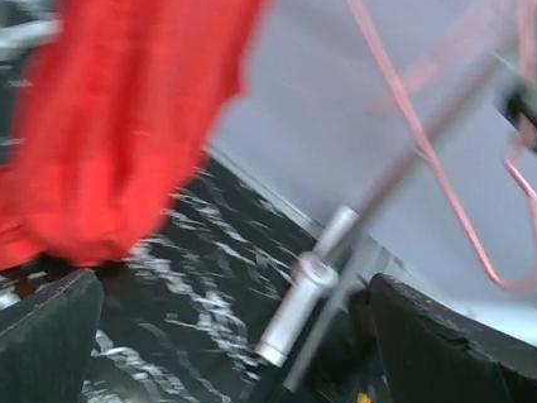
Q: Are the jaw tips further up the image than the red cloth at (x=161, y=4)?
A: No.
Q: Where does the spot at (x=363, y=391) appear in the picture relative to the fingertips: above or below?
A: The spot at (x=363, y=391) appears below the fingertips in the picture.
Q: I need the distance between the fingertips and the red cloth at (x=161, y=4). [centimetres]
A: My estimate: 40.4 centimetres.
